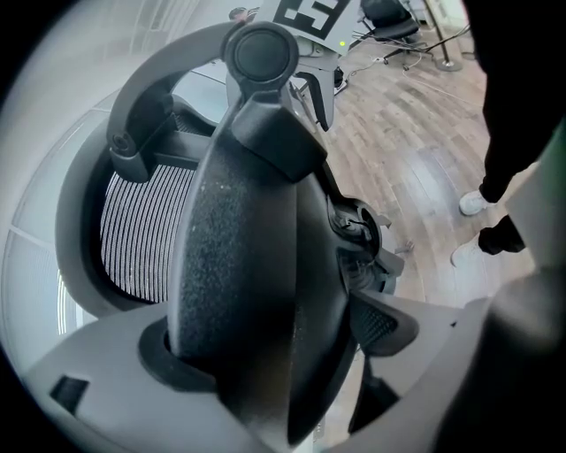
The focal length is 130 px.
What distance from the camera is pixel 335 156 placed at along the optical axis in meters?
1.204

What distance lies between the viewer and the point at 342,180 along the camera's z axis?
3.609 ft

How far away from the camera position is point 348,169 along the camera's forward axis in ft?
3.493

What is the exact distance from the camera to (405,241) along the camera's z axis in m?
0.647

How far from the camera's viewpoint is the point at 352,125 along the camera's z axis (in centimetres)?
108.2

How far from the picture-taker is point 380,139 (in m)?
0.840

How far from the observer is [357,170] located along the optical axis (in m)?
0.993

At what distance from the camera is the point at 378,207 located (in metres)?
0.820
